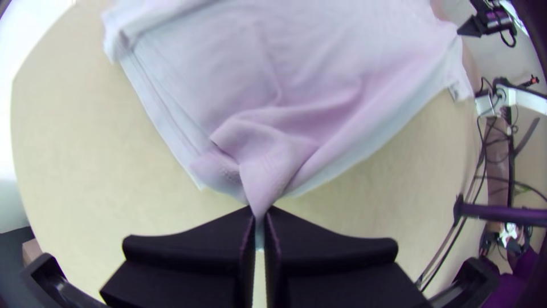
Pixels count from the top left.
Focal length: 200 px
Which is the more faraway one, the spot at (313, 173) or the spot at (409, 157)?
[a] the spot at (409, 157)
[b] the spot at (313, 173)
a
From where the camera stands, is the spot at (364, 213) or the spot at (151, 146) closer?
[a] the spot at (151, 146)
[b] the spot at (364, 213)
a
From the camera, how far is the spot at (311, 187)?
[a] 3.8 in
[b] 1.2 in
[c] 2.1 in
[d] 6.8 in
d
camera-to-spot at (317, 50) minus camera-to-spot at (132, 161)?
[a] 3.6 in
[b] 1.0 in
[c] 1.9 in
b
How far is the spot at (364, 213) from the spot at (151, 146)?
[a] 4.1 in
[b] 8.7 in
b
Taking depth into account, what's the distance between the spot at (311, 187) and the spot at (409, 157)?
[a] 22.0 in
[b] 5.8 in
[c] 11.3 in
b
